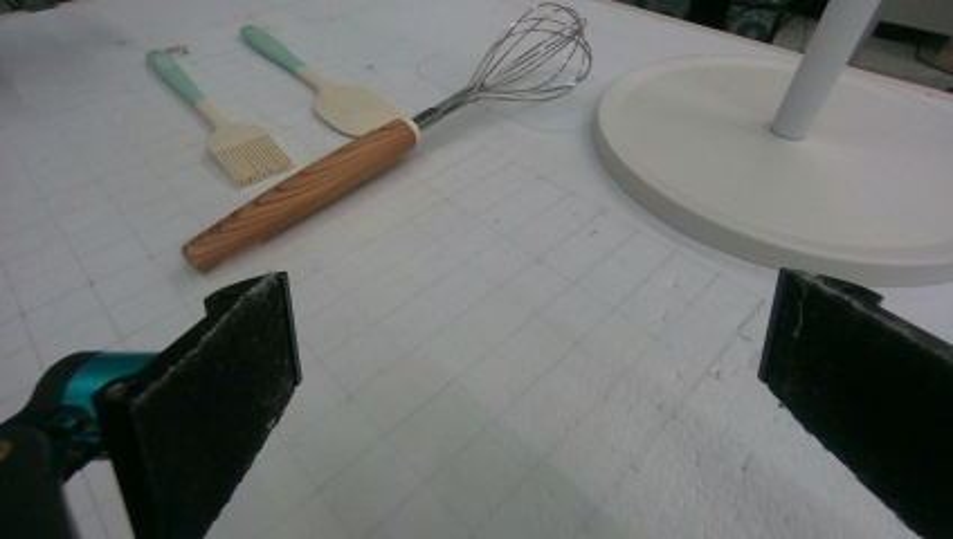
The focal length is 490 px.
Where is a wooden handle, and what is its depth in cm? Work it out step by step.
Location: (320, 185)
Edges: (189, 261), (415, 127)
Size in pixels = √((415 - 189)² + (261 - 127)²) = 263 px
Real size ≈ 12.1 cm
Distance = focal length · real size / size in pixels = 490 · 12.1 / 263 = 22.5 cm
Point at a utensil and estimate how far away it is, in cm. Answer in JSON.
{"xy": [243, 147], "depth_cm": 26.0}
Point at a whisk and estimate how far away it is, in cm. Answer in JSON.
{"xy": [538, 59], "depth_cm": 36.0}
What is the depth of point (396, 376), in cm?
16.9
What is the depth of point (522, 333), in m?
0.18
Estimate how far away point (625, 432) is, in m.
0.15
